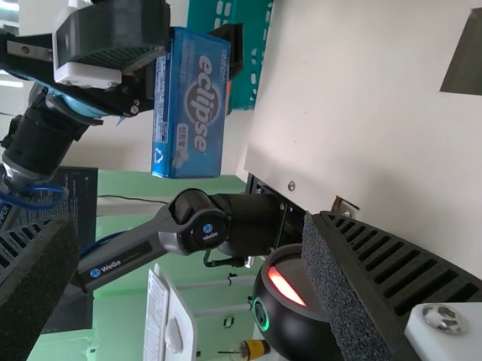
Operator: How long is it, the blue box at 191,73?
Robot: 2.9 inches
